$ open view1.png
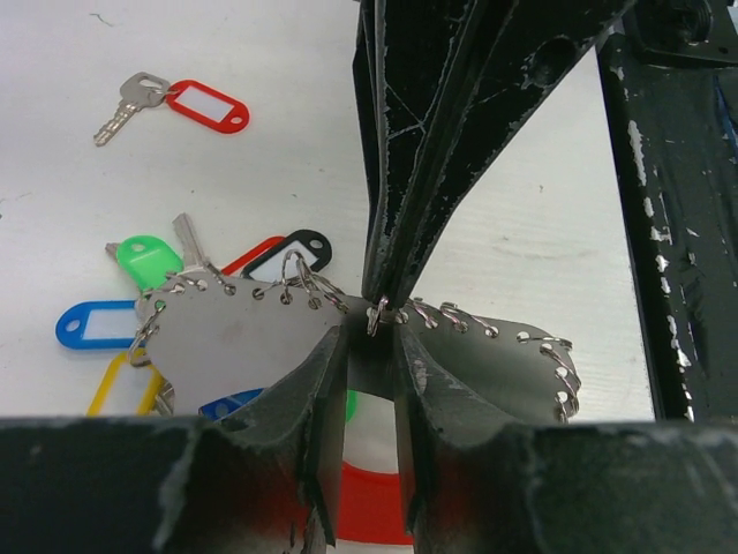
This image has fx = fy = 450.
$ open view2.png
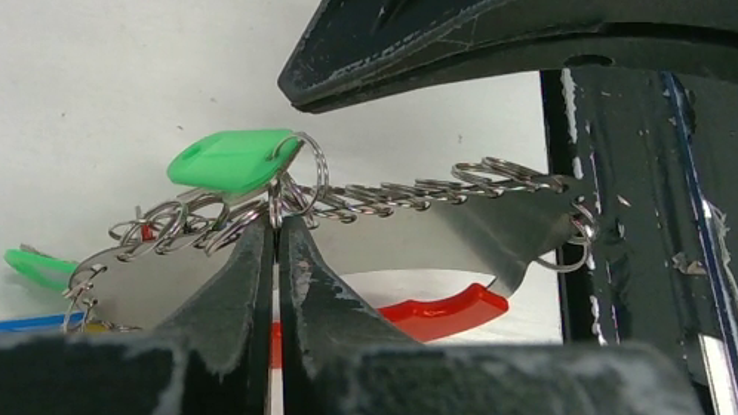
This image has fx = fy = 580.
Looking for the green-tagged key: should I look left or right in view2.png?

Left.

